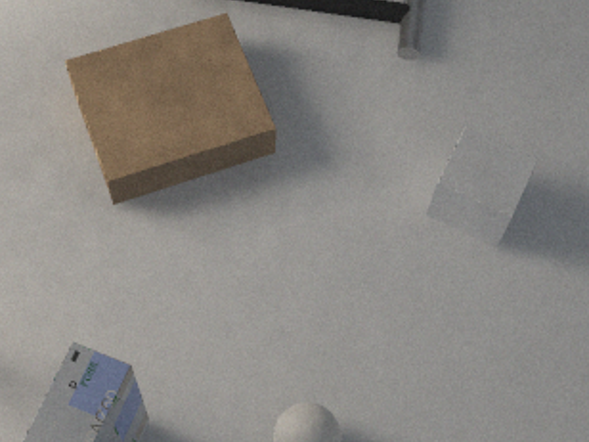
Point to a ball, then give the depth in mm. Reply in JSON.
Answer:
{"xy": [306, 437], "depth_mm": 1050}

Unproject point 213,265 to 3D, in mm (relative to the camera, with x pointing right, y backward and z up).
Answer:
(-88, -1189, -48)

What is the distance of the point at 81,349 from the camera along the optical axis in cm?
94.6

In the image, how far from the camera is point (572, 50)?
1320mm

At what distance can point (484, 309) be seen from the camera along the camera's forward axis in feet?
3.872

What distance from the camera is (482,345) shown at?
116.3 cm

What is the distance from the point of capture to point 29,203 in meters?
1.210

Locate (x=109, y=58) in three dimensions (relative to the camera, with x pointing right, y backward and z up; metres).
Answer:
(-0.204, -1.224, 0.180)

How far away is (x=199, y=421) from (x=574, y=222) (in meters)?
0.468

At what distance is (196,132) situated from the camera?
1.190 m

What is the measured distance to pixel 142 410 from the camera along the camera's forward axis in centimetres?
106.3

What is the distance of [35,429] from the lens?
0.916 meters
